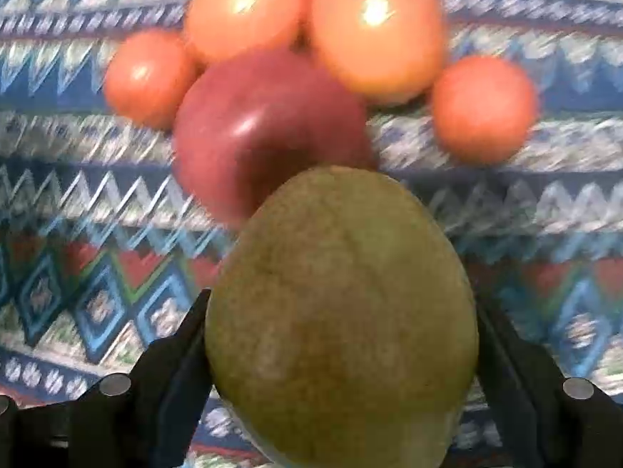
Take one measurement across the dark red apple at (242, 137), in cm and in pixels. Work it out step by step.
Real span ~ 6.6 cm
Endpoints: (174, 167), (350, 91)
Span in the image = sqrt((350 - 174)**2 + (167 - 91)**2) = 192 px
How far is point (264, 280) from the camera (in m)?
0.088
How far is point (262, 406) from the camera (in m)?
0.082
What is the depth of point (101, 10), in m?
0.231
